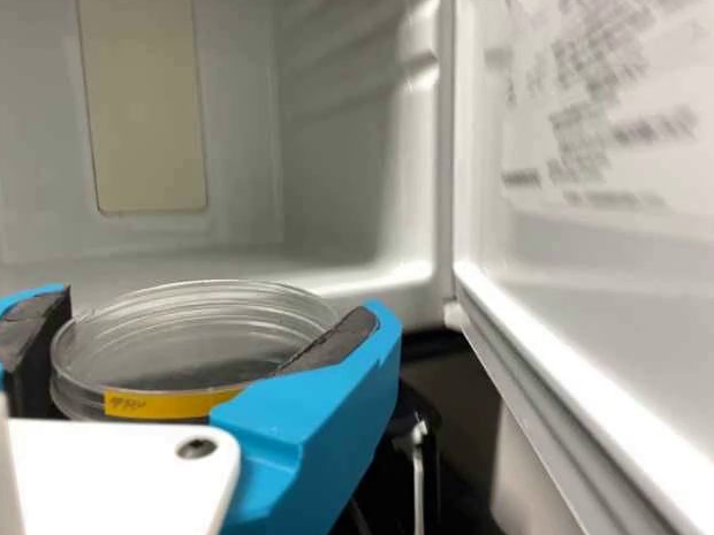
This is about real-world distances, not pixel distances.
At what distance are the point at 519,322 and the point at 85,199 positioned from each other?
15.93 inches

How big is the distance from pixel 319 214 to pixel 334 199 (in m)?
0.034

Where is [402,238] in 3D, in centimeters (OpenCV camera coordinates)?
(3.2, -2.0, 36.7)

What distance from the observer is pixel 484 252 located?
1.021 feet

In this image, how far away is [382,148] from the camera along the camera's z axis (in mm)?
383

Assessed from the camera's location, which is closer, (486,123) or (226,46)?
(486,123)

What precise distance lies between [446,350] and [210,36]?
0.377 metres

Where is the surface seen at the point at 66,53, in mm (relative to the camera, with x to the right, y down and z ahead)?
(-253, -186, 454)

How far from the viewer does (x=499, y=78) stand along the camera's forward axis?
277 mm

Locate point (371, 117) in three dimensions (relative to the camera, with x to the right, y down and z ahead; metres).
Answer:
(0.011, -0.114, 0.395)

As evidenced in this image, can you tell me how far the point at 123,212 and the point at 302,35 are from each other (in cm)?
23.4

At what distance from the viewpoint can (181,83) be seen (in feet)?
1.618

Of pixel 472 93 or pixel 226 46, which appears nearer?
pixel 472 93

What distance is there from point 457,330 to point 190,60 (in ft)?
1.178

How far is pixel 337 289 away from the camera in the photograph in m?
0.310

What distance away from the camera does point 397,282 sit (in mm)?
330

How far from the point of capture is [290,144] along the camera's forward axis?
524mm

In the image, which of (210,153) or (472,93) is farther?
(210,153)

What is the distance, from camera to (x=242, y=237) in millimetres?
540

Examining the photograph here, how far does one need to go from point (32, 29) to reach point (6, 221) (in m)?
0.166

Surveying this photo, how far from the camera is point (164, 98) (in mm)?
489
